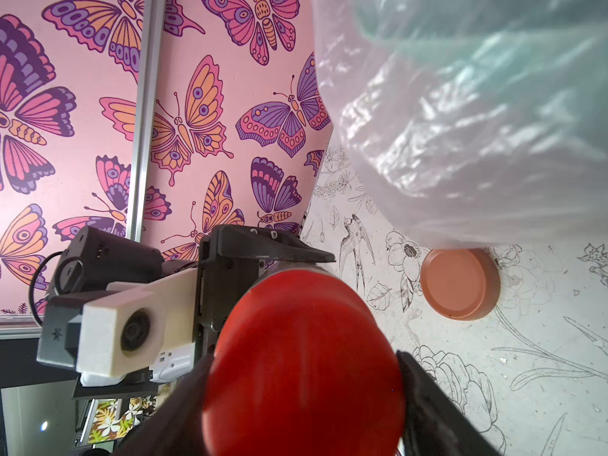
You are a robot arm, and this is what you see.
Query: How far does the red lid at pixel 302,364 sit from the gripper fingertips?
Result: 28 millimetres.
